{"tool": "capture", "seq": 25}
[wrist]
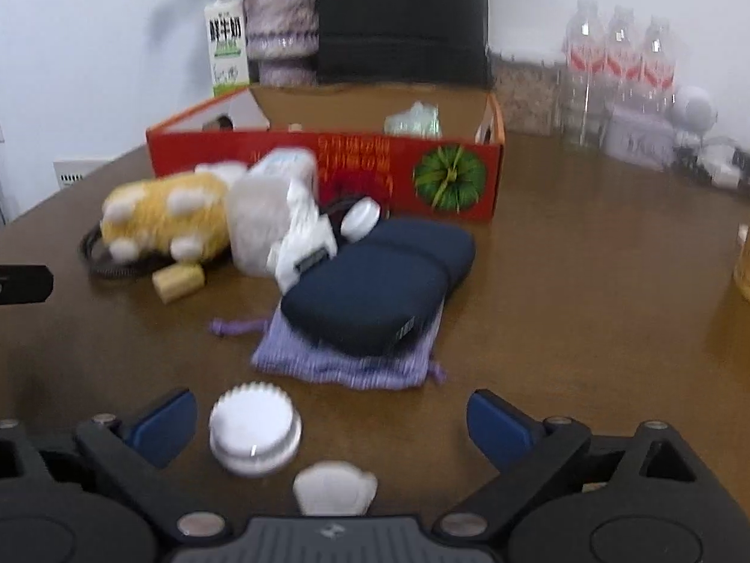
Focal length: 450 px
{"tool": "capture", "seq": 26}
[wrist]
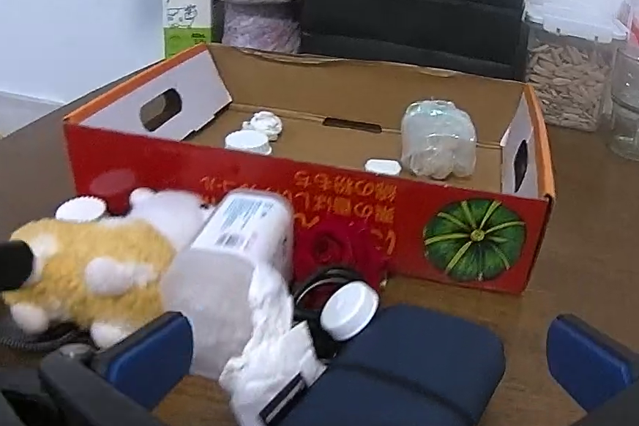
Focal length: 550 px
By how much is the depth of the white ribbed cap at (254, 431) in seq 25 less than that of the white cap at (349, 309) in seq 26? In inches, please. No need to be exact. 3 in
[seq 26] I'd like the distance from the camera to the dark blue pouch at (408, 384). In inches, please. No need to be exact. 8 in
